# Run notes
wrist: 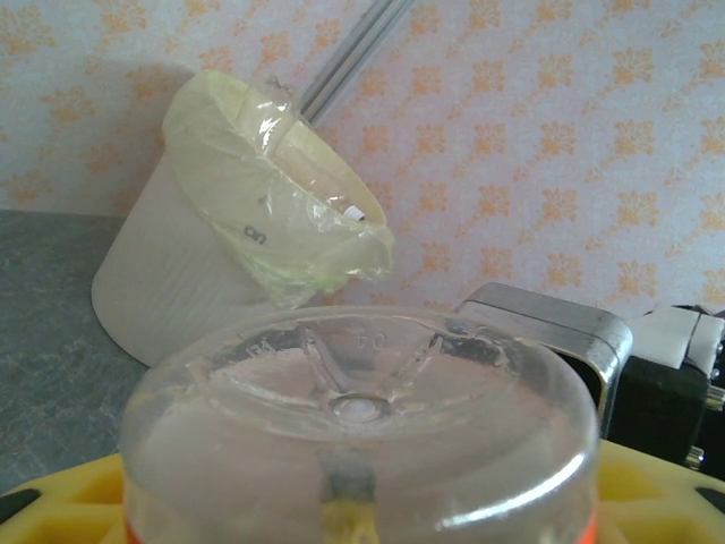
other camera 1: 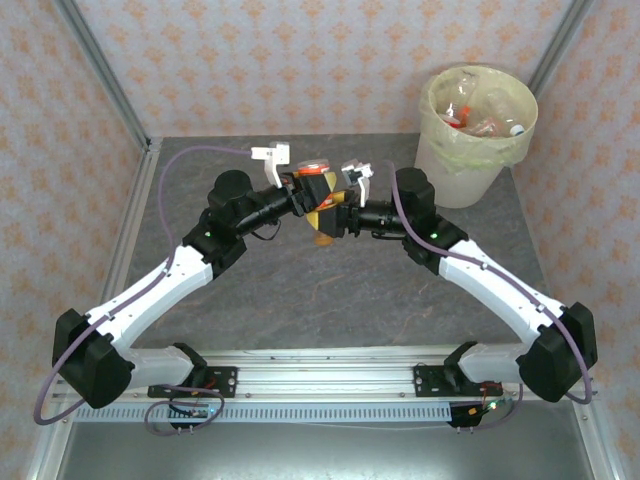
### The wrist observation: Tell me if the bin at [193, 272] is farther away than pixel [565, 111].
Nope.

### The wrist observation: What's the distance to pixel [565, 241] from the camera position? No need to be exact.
62 centimetres.

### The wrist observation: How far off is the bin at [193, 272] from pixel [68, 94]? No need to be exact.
26 centimetres.

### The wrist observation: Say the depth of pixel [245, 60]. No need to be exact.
63 centimetres.

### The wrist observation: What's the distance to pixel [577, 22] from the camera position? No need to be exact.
60 centimetres.

